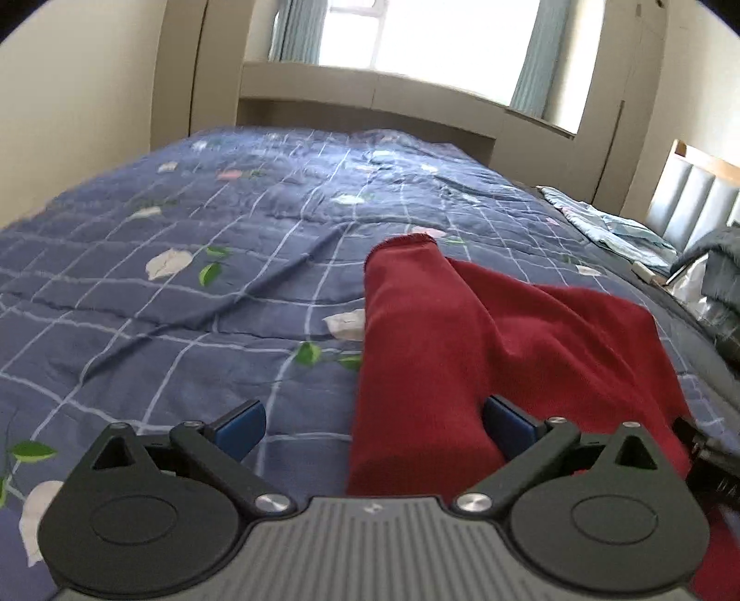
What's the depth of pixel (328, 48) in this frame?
The depth is 166.4 cm.

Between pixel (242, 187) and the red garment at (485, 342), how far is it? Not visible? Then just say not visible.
Straight line: 43.5 cm.

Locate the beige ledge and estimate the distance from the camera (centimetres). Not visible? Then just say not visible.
(370, 88), 140.1 cm

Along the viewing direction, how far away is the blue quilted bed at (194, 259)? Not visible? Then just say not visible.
The camera is 26.6 cm from the blue quilted bed at (194, 259).

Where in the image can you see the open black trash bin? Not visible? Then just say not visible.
not visible

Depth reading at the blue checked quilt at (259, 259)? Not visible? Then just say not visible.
Close to 28.7 cm.

